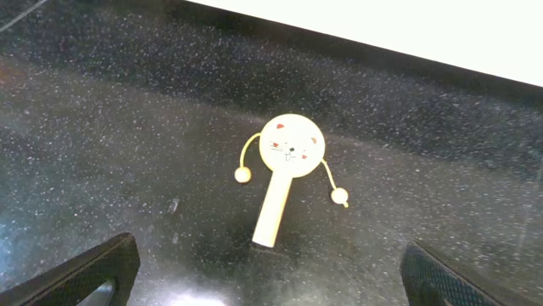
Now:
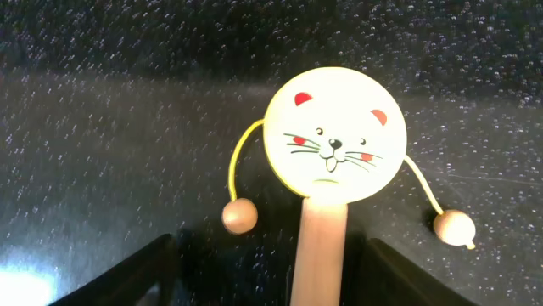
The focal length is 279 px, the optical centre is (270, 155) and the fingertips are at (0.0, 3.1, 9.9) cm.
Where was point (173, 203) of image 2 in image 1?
[211, 165]
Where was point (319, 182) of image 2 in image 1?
[281, 164]
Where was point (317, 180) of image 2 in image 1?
[280, 164]
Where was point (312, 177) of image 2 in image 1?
[278, 162]
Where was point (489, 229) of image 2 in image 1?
[358, 201]
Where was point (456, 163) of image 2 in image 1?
[348, 169]
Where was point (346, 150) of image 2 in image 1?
[296, 152]
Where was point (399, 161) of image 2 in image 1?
[318, 161]
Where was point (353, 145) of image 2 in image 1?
[299, 151]
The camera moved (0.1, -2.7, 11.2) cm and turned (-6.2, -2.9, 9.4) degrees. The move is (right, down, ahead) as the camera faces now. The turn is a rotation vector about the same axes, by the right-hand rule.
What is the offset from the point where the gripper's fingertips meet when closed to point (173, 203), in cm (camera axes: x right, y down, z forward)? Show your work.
Same point in image 1: (211, 165)
Lens distortion: small
With the camera's turn undone = (211, 165) rotated by (6.2, 2.9, -9.4) degrees = (225, 143)
Shift in y = 143 - 203 = -60 px
Pixels from centre = 143 - 155 = -12 px
Depth = (focal length * move down - pixels from centre * move ahead) / shift = (279 * (-2.7) - (-12) * 11.2) / (-60) = (-753.3 - (-134.4)) / (-60) = -618.9 / (-60) = 10.3 cm
Right of the camera = (x - centre x) * depth / focal length = (173 - 270) * 10.3 / 279 = -3.6 cm
Down from the camera = (y - centre y) * depth / focal length = (203 - 155) * 10.3 / 279 = 1.8 cm
Offset = (right, down, depth) - fingertips = (-3.6, 1.8, 10.3) - (0.0, 3.1, 9.9) = (-3.6, -1.3, 0.4) cm
Is that point where the fingertips would close? maybe
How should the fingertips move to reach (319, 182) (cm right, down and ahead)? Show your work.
Same point in image 1: (281, 164)
Lens distortion: small
With the camera's turn undone = (281, 164) rotated by (6.2, 2.9, -9.4) degrees = (294, 131)
Shift in y = 131 - 182 = -51 px
Pixels from centre = 131 - 155 = -24 px
Depth = (focal length * move down - pixels from centre * move ahead) / shift = (279 * (-2.7) - (-24) * 11.2) / (-51) = (-753.3 - (-268.8)) / (-51) = -484.5 / (-51) = 9.5 cm
Right of the camera = (x - centre x) * depth / focal length = (319 - 270) * 9.5 / 279 = 1.7 cm
Down from the camera = (y - centre y) * depth / focal length = (182 - 155) * 9.5 / 279 = 0.9 cm
Offset = (right, down, depth) - fingertips = (1.7, 0.9, 9.5) - (0.0, 3.1, 9.9) = (1.7, -2.2, -0.4) cm
Is that point where the fingertips would close? no
